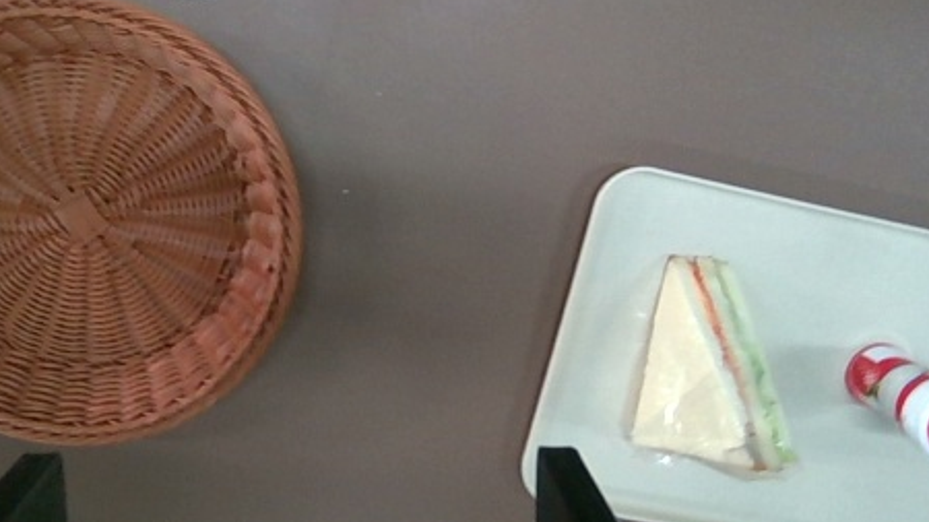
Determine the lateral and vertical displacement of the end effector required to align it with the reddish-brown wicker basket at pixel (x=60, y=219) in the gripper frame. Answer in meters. left by 0.186; down by 0.046
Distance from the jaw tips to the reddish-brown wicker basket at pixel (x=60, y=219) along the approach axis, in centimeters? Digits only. 38.0
